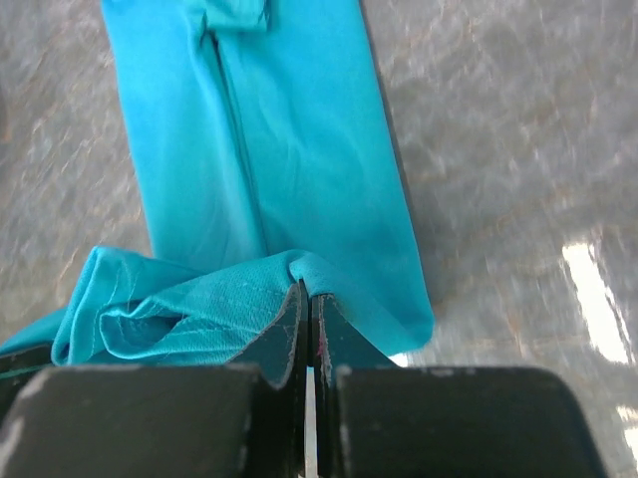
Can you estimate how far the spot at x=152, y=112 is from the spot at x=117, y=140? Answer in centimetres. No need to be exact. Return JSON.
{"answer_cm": 5}
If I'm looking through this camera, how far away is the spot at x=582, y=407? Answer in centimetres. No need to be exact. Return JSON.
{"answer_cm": 20}
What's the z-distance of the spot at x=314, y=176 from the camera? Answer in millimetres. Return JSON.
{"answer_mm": 254}
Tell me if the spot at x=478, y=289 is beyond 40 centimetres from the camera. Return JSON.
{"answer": false}
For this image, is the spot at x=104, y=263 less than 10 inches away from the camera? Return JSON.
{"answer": true}
